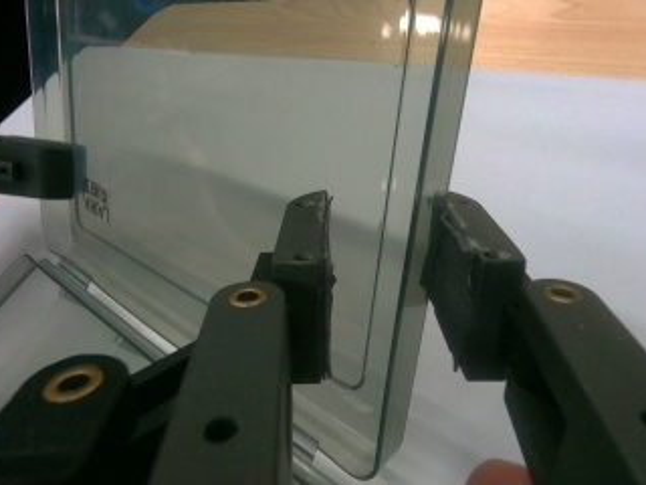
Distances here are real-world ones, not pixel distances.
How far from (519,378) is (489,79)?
18.3 centimetres

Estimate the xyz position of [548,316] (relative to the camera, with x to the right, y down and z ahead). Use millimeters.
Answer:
(35, 12, 66)

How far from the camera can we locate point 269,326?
0.221ft

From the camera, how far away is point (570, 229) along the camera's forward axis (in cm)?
15.7

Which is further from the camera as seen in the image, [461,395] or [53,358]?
[53,358]

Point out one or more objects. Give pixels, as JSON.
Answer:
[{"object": "lid", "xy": [225, 152]}]

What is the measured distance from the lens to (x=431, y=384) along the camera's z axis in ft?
0.483

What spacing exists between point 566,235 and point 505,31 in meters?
0.167

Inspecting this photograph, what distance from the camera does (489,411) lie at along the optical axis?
13.5cm

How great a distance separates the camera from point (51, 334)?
18.6 cm

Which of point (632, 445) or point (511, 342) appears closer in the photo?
point (632, 445)

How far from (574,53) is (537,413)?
0.234 metres

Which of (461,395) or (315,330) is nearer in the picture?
(315,330)

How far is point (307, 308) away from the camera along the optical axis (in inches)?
3.11

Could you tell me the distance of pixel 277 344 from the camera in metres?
0.063

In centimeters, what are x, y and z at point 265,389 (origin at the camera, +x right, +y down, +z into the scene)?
(-0.7, 1.8, 5.5)

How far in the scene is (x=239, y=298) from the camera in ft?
0.250

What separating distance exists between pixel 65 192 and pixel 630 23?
0.299 meters
